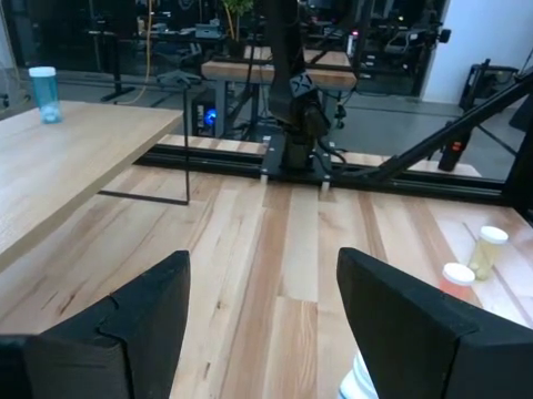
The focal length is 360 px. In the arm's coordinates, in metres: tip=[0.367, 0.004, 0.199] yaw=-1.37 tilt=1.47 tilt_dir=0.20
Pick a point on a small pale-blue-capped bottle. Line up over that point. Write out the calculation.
Small pale-blue-capped bottle: at (42, 73)
Where the gripper would land: below the image
Offset right in the image ≈ -0.225 m
Offset up in the image ≈ 0.334 m
Image right, in the arm's axes = (cos(yaw), sin(yaw)) = (cos(-1.37), sin(-1.37)) = (0.199, -0.980)
Image up, in the arm's axes = (-sin(yaw), cos(yaw)) = (0.980, 0.199)
Move = offset right * image right + offset up * image up = -0.225 * (0.199, -0.980) + 0.334 * (0.980, 0.199) = (0.283, 0.287) m
Target = tip + move = (0.367, 0.004) + (0.283, 0.287) = (0.650, 0.291) m
Length of the move = sqrt(0.283^2 + 0.287^2) = 0.403 m
Lined up already (within 0.02 m)? 0.403 >= 0.02, so no
